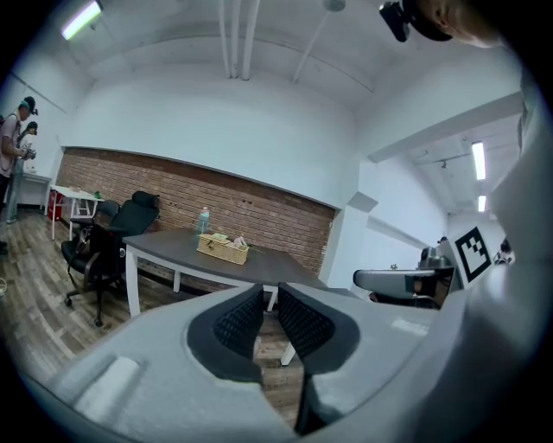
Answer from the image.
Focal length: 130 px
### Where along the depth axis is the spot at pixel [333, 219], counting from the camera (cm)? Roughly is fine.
Roughly 165 centimeters.

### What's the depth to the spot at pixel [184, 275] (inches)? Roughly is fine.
Roughly 51 inches.

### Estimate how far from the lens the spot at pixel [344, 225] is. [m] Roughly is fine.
Roughly 1.46 meters.

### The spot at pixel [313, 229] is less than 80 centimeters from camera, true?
No.

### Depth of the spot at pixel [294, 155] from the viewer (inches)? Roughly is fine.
Roughly 54 inches.

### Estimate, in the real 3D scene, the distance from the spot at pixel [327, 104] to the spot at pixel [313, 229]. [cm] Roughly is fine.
Roughly 190 centimeters.

